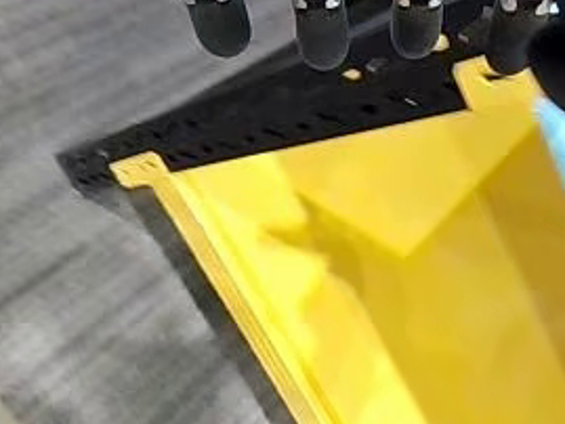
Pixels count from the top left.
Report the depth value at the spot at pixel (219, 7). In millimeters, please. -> 160
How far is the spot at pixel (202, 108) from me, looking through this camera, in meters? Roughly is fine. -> 0.44
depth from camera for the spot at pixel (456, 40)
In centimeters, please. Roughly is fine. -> 26
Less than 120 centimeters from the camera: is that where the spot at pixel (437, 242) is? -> Yes.
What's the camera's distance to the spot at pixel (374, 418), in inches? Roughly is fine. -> 23
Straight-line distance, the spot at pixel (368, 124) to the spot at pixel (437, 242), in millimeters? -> 325
